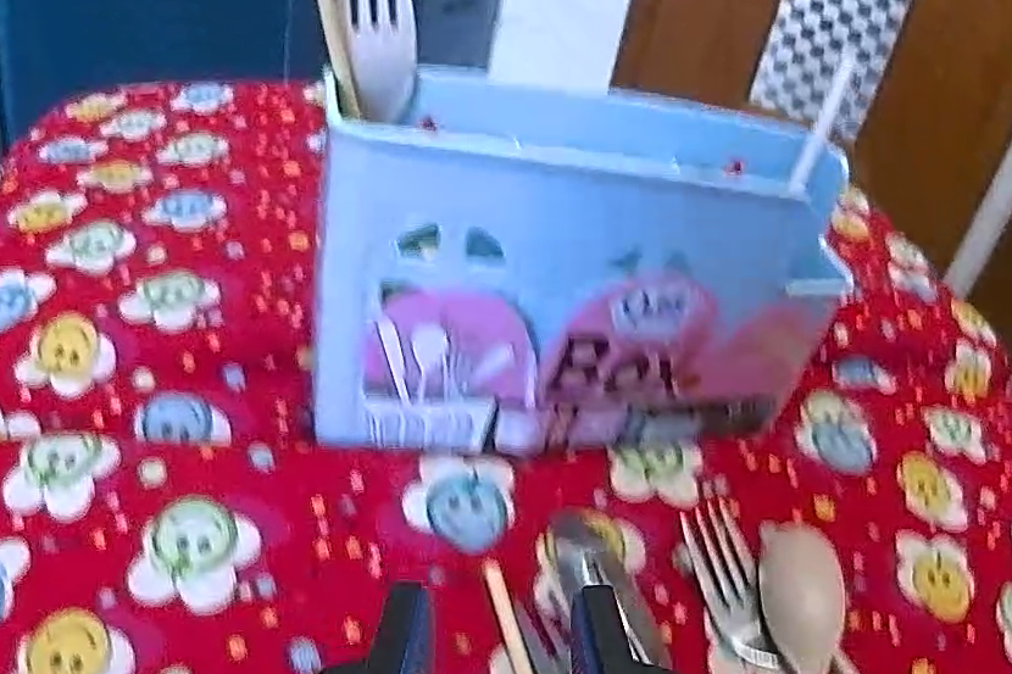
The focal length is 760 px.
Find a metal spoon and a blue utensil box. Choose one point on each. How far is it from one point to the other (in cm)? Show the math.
Metal spoon: at (588, 564), depth ≈ 22.9 cm
Blue utensil box: at (563, 260), depth ≈ 21.4 cm
Gap across the image ≈ 9.1 cm
Depth gap = 22.9 - 21.4 = 1.5 cm
Straight-line distance = √(gap across the image² + depth gap²) = √(9.1² + 1.5²) = 9.2 cm
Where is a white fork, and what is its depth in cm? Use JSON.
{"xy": [377, 28], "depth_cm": 21.1}
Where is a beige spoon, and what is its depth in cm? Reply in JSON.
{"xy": [807, 613], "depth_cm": 21.8}
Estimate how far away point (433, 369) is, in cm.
23.1
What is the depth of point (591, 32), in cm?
150.9
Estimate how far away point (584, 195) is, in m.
0.200
